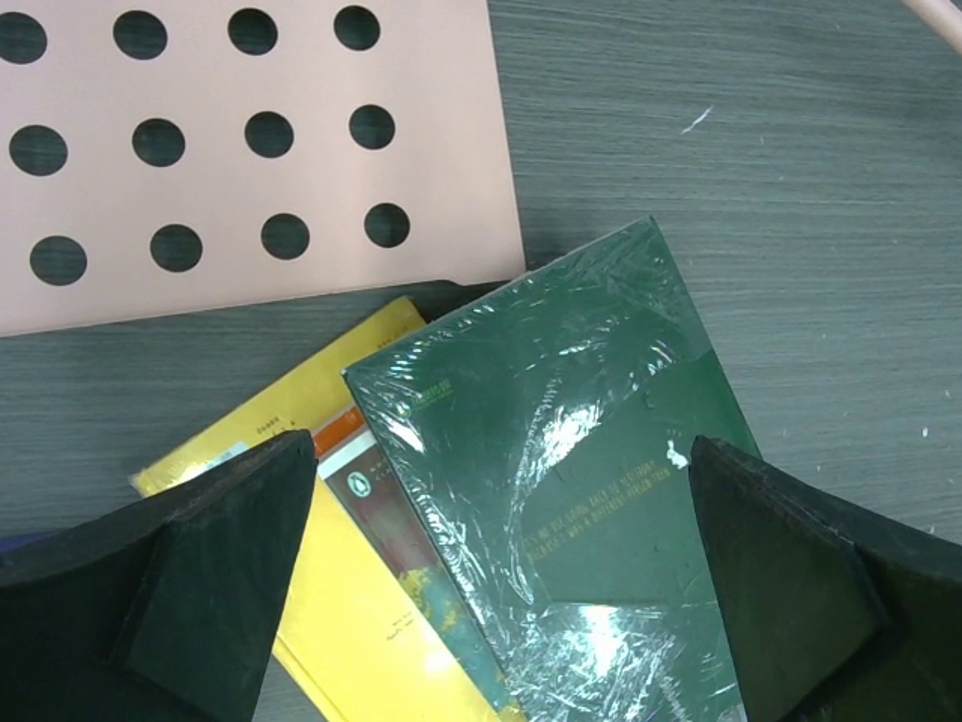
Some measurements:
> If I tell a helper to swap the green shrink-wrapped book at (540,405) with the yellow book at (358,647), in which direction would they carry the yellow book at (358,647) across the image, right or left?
right
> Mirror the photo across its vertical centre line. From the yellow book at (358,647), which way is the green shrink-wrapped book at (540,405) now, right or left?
left
